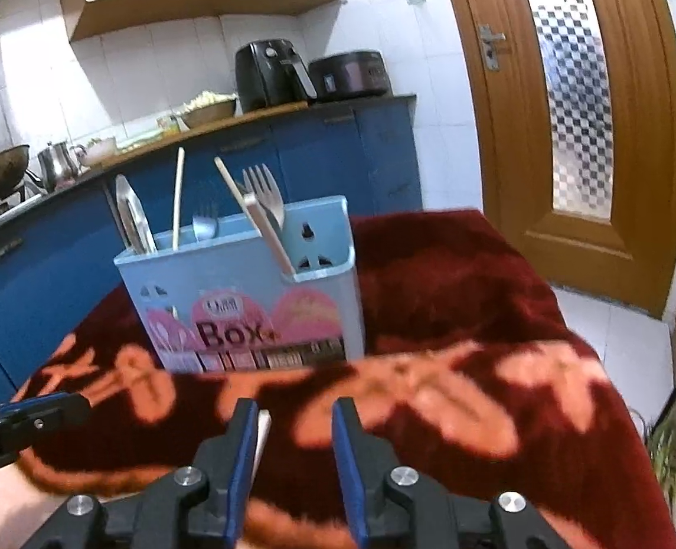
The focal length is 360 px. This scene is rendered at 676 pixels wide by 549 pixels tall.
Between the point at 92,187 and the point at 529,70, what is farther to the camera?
the point at 529,70

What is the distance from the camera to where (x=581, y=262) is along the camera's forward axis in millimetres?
1214

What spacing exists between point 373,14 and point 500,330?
1.558 meters

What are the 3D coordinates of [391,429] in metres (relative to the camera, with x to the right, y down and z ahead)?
(0.034, 0.092, 0.203)

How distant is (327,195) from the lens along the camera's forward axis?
3.733 feet

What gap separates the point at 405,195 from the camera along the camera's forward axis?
4.914 feet

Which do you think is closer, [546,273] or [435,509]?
[435,509]

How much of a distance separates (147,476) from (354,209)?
1.136 meters

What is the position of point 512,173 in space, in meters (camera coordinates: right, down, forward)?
(0.698, -0.414, 1.288)

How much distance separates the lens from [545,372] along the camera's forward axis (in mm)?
215

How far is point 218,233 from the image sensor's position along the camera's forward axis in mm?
300

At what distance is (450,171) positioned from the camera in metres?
1.473

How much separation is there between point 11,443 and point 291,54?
4.403 feet

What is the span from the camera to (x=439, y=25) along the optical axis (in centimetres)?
115.5

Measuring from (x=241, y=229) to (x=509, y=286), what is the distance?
0.801 feet

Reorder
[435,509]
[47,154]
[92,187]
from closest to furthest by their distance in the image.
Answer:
[435,509], [92,187], [47,154]

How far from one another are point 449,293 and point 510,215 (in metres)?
1.241

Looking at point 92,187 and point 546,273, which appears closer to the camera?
point 92,187

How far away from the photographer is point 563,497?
13.4cm

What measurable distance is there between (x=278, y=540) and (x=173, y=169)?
780 mm

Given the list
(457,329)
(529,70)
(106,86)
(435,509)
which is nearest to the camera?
(435,509)

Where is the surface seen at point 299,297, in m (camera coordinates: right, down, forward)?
(-0.027, 0.016, 0.251)

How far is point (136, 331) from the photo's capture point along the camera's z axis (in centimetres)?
37.3
